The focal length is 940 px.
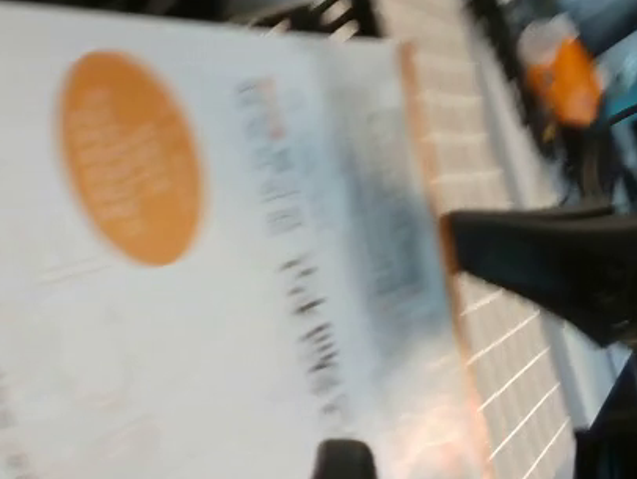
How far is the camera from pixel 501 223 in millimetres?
409

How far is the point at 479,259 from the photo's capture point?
413 mm

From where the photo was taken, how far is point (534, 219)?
0.409 metres

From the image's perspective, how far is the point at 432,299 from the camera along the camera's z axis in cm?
39.2

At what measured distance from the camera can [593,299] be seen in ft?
1.282

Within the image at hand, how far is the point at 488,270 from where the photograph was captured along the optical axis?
1.350 ft

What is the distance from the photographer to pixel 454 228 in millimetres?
416

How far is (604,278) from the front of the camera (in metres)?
0.390

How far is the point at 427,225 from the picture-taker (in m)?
0.399
